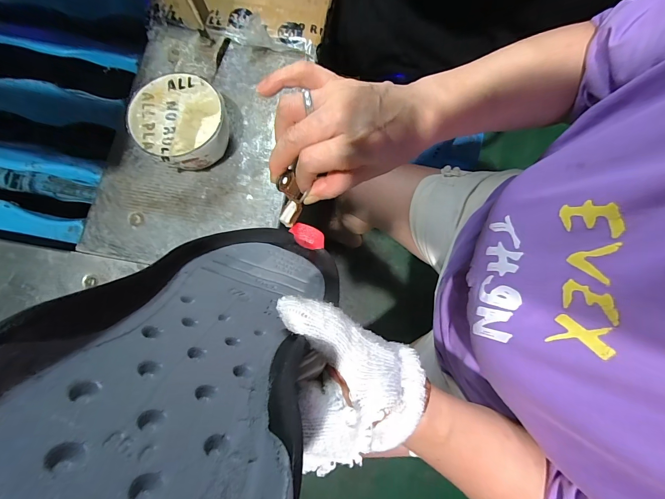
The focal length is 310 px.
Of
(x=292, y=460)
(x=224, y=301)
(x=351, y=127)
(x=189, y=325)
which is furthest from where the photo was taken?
(x=351, y=127)

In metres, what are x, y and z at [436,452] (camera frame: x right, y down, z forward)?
(0.077, 0.150, 0.232)

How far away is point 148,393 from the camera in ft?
0.346

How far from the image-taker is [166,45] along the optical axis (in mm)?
444

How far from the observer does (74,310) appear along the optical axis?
0.342 feet

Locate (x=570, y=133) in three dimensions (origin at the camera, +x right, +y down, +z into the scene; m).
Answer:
(0.209, -0.101, 0.276)

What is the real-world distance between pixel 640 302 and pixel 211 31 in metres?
0.543

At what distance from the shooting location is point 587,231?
8.58 inches

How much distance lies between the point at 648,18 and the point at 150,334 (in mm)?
373

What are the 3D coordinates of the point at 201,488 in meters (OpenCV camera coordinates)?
(-0.036, 0.065, 0.086)

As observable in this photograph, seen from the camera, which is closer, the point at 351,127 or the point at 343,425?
the point at 343,425

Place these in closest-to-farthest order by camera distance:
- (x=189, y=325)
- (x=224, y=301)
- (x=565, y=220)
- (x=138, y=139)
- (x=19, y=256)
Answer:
1. (x=189, y=325)
2. (x=224, y=301)
3. (x=565, y=220)
4. (x=138, y=139)
5. (x=19, y=256)

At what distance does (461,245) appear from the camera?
433 millimetres

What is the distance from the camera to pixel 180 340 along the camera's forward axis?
0.444ft

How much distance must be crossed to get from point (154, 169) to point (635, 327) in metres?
0.485

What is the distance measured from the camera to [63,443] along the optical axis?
0.271 ft

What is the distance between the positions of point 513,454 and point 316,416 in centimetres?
18.3

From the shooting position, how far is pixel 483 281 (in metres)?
0.284

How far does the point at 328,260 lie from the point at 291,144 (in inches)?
4.36

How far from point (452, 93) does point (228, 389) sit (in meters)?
0.250

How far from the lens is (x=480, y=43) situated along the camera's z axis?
46.5cm

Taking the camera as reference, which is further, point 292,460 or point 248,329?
point 248,329
